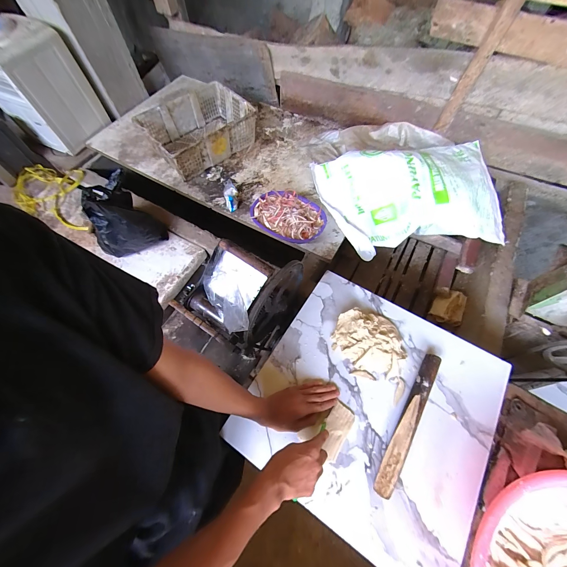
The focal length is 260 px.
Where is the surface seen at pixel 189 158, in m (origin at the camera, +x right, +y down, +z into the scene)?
(-0.400, -0.532, 1.102)

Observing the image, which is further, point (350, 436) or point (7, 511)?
point (350, 436)

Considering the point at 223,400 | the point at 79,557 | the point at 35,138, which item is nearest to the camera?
the point at 79,557

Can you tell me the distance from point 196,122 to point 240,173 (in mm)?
385

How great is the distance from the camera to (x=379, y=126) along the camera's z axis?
4.326ft

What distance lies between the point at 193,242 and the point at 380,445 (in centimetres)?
93.2

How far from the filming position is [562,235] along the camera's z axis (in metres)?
1.309

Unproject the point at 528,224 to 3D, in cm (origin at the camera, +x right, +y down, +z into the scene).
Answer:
(128.3, -31.2, 136.2)

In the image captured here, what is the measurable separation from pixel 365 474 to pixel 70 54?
5.672 ft

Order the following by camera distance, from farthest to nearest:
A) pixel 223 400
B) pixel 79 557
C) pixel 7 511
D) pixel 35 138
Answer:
pixel 35 138, pixel 223 400, pixel 79 557, pixel 7 511

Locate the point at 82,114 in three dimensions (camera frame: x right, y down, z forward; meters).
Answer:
(-0.867, -0.727, 1.119)

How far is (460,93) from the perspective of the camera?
1.112 m

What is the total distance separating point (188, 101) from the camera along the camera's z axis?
122.5 cm

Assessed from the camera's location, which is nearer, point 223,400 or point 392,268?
point 223,400

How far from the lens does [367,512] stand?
506 mm

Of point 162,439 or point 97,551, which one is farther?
point 162,439

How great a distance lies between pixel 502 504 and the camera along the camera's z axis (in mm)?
424

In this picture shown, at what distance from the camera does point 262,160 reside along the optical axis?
4.137 feet

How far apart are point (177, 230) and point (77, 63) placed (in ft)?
2.565

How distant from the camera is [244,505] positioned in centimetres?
37.5

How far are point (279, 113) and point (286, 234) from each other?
2.835 feet

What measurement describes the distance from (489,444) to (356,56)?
154.5cm

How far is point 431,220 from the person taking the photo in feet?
3.034
